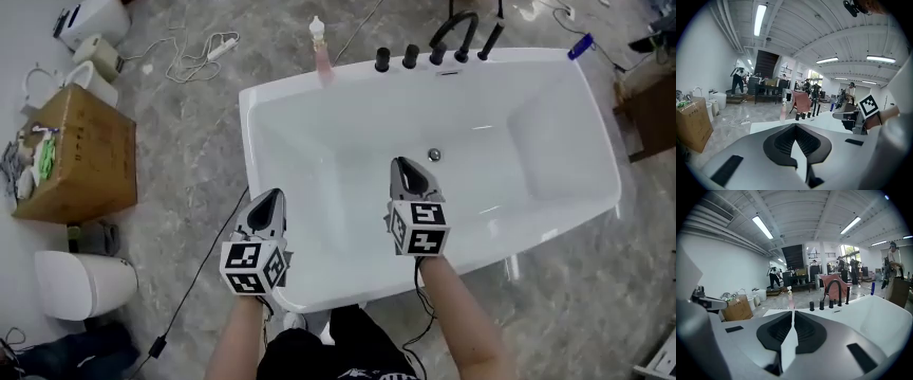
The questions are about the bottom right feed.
Find the distance between point (791, 255) and the camera.
3.97 m

Report the depth value at point (830, 298).
1.23 m

Estimate depth: point (781, 234).
1.98 m

